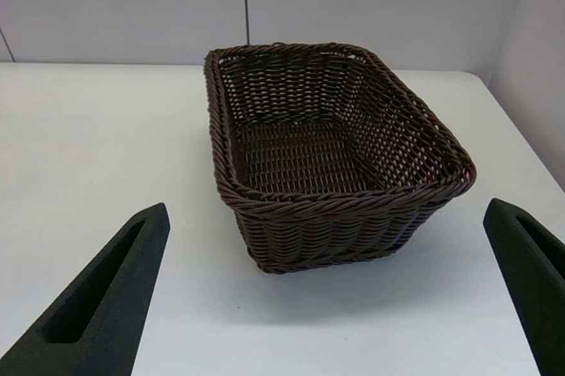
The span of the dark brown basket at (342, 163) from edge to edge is 8.5 inches.
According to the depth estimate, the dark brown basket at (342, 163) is 19.7 inches from the camera.
